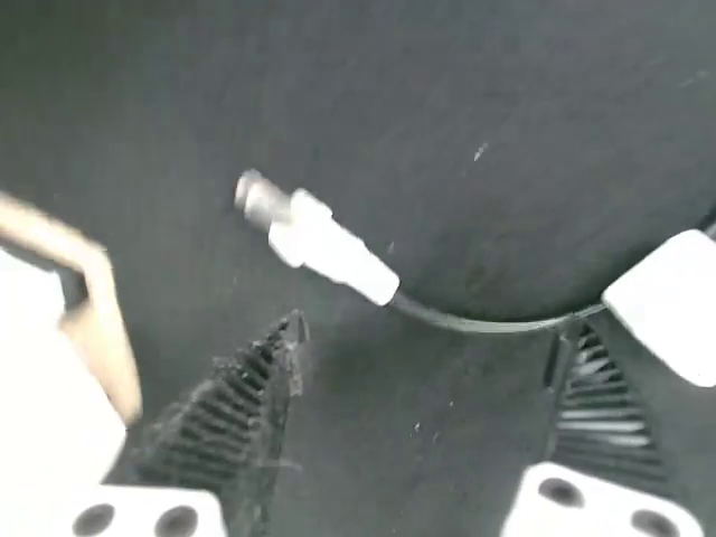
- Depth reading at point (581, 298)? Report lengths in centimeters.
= 16
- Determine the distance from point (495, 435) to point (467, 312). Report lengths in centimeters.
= 6
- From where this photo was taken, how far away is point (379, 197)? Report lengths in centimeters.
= 14
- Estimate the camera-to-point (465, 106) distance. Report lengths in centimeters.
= 14
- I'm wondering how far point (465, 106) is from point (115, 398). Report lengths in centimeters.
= 14
